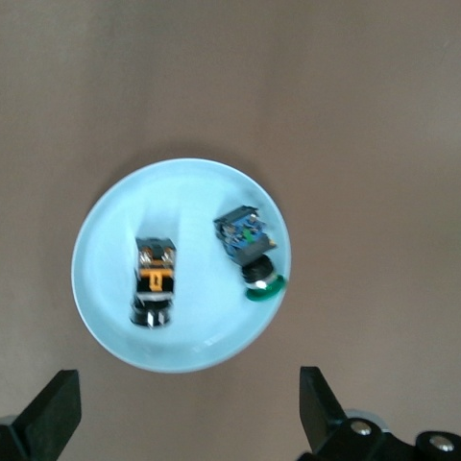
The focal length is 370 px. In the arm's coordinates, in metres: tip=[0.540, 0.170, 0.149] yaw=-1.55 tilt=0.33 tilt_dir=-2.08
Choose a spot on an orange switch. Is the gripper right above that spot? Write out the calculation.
Orange switch: pixel (155, 280)
Where the gripper would land: (153, 277)
Error right in the picture ≈ 0.001 m
Error up in the picture ≈ -0.004 m
Picture right, in the arm's axes = (cos(yaw), sin(yaw)) = (cos(-1.55), sin(-1.55)) = (0.021, -1.000)
Picture up, in the arm's axes = (-sin(yaw), cos(yaw)) = (1.000, 0.021)
Move = error right · picture right + error up · picture up = 0.001 · (0.021, -1.000) + (-0.004) · (1.000, 0.021) = (-0.004, -0.001) m
Goal = tip + move = (0.540, 0.170) + (-0.004, -0.001) = (0.536, 0.169) m
Distance to move = √((-0.004)² + (-0.001)²) = 0.004 m
Lined up (within 0.02 m)? 0.004 < 0.02, so yes
